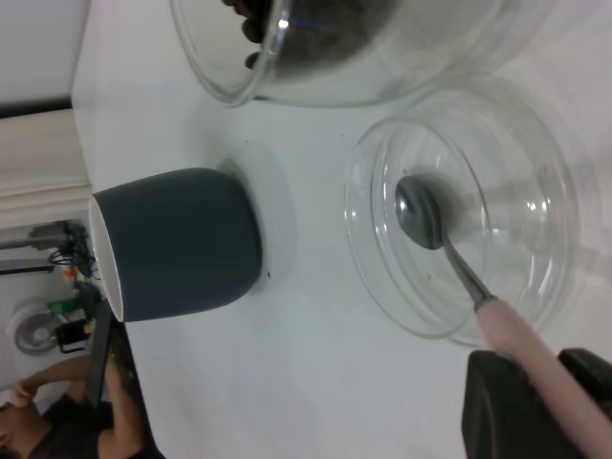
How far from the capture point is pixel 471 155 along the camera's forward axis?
19.2cm

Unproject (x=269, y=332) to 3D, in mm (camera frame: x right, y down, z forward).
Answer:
(-21, 65, 389)

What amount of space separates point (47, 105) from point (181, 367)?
0.539 metres

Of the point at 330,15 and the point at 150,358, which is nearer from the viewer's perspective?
the point at 330,15

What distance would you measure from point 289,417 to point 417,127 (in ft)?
0.809

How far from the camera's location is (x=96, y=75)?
70.8 centimetres

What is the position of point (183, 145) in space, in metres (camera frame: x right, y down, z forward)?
(-0.094, -0.071, 0.465)

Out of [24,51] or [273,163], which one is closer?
[273,163]

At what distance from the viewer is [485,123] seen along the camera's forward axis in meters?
0.185

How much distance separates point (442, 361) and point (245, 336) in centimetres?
22.6

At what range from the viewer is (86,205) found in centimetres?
97.5

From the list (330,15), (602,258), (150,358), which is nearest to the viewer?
(330,15)

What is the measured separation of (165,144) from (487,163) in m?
0.369

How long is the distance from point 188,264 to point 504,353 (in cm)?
23.8

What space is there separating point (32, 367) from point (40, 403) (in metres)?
0.635

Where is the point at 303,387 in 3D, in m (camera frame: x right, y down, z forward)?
(0.002, 0.094, 0.359)

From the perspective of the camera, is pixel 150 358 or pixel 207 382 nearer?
pixel 207 382

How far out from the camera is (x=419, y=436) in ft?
0.846

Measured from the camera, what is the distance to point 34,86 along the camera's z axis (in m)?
0.865

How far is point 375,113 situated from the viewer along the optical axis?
0.767 feet

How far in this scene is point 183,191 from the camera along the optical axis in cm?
34.9

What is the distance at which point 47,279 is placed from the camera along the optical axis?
279.3 cm

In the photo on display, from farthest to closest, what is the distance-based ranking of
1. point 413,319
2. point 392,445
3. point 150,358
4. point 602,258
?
point 150,358 > point 392,445 > point 413,319 > point 602,258
